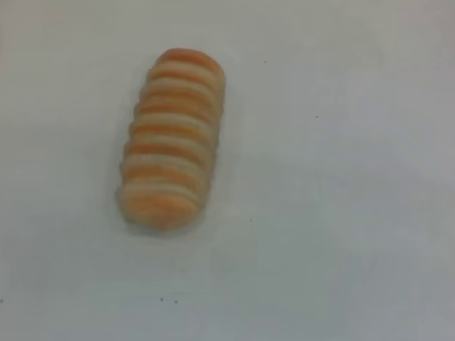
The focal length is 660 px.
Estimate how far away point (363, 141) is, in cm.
51.4
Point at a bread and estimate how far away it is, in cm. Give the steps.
Pixel: (168, 162)
Edge pixels: (129, 130), (216, 148)
Apparent size = √((216 − 129)² + (148 − 130)²) = 89 px
True size ≈ 6.3 cm
Depth = focal length × true size / apparent size = 660 × 6.3 / 89 = 46.7 cm
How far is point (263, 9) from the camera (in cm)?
57.3
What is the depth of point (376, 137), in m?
0.52
